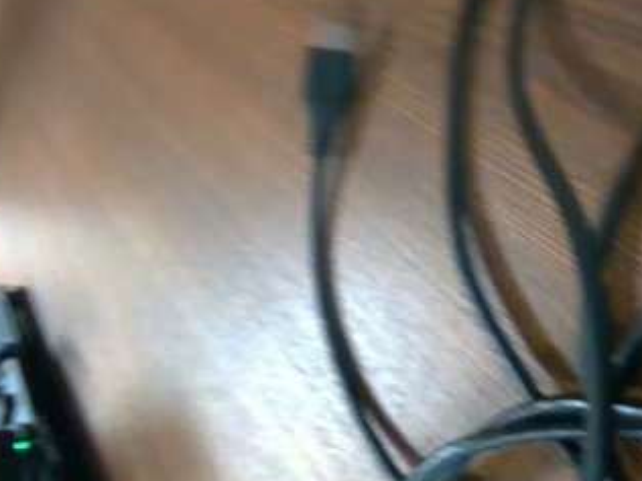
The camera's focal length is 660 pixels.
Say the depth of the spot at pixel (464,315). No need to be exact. around 21 cm
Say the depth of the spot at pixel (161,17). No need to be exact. around 43 cm
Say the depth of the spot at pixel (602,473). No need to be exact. around 17 cm
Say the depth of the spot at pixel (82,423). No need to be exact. around 45 cm
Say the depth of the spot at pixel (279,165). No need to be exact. around 31 cm
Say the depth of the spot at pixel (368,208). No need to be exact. around 26 cm
